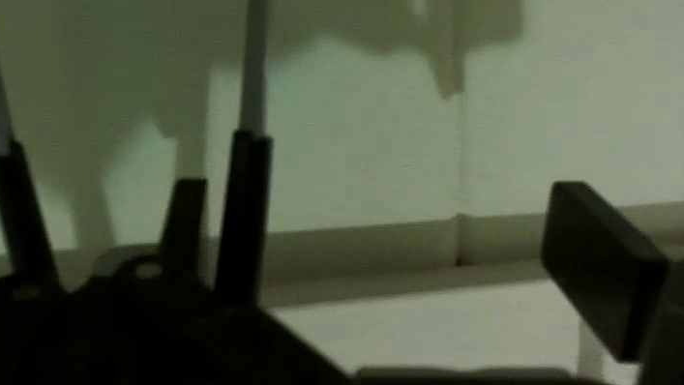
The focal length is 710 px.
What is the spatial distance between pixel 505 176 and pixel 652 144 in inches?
2.09

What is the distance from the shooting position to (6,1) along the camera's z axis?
6.80 inches

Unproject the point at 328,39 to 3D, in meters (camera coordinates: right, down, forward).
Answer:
(-0.004, -0.044, 0.203)

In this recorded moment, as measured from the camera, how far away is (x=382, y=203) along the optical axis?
217 mm

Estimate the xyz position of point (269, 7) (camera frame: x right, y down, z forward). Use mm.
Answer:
(-20, -52, 196)

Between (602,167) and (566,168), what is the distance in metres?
0.013

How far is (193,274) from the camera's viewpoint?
0.389 feet

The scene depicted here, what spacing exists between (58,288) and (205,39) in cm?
10.1

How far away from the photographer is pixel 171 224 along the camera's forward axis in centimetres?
13.4

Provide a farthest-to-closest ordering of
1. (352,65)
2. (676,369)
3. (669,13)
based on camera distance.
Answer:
(669,13), (352,65), (676,369)

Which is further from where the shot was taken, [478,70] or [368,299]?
[478,70]

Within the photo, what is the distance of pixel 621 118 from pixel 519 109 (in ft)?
0.120

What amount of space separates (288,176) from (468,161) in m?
0.057

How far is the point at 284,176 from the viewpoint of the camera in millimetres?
205

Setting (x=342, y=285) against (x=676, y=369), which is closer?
(x=676, y=369)

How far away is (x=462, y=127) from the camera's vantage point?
222 millimetres

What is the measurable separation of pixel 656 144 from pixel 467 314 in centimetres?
9.1

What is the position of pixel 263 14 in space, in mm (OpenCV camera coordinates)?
(-22, -50, 196)

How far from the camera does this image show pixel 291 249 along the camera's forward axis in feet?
0.687

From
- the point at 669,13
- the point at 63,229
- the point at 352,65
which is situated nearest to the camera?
the point at 63,229

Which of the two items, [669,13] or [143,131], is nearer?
[143,131]

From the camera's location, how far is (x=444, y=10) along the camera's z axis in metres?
0.214

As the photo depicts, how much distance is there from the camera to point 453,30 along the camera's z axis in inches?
8.49
